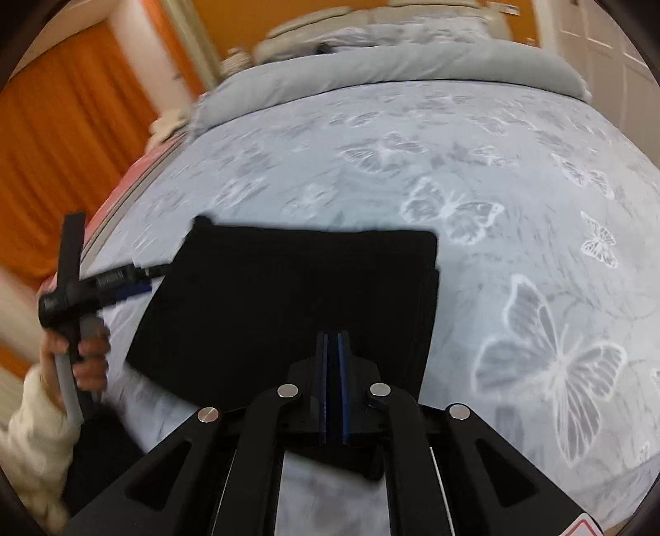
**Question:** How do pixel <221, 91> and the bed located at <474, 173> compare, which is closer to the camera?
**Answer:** The bed located at <474, 173>.

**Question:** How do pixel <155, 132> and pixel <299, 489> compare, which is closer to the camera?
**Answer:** Pixel <299, 489>.

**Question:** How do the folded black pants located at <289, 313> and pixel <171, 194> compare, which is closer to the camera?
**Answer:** The folded black pants located at <289, 313>.

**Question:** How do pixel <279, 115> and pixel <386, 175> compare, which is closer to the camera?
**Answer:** Pixel <386, 175>.

